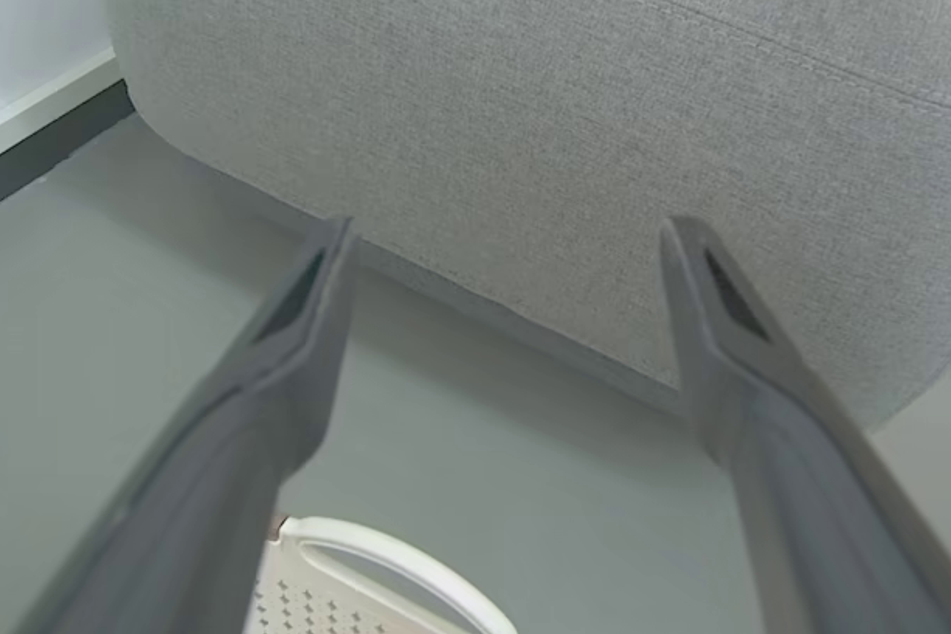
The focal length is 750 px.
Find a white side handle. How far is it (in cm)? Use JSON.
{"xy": [342, 535], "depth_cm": 30.9}
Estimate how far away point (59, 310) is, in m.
0.523
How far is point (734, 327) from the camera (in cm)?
10.2
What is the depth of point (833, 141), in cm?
33.2
